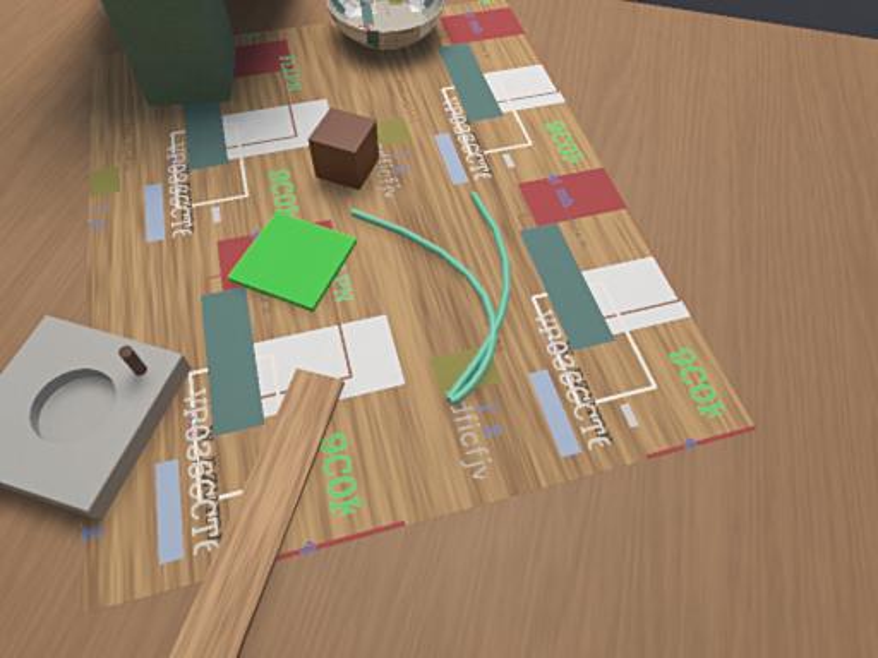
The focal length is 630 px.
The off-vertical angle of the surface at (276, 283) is 89 deg.
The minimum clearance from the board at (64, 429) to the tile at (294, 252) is 2.4 inches.
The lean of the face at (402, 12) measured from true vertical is 89 deg.
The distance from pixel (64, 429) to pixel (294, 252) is 6.5 inches.
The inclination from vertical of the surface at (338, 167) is 0 deg.
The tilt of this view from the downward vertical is 32 deg.
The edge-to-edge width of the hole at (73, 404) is 1.7 inches.
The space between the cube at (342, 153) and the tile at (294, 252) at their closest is 1.7 inches.
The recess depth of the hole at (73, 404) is 0.4 inches.
